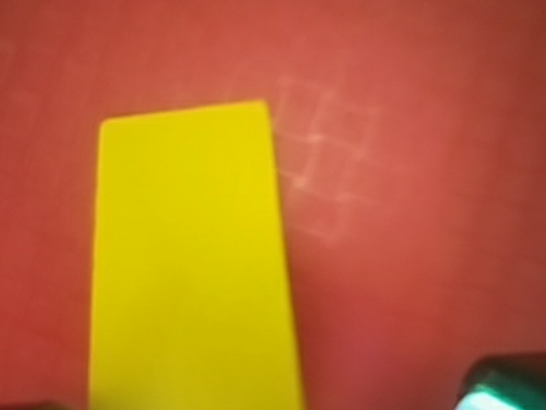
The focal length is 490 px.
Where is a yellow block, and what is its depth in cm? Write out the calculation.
Pixel: (194, 378)
Opposite edges: (91, 347), (293, 319)
Span in the image = sqrt((293 - 91)**2 + (347 - 319)**2) = 204 px
Actual span ~ 3.1 cm
Distance from the camera = focal length * actual span / span in the image = 490 * 3.1 / 204 = 7.4 cm
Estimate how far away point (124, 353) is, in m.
0.072
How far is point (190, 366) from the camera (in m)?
0.071
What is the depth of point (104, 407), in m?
0.070
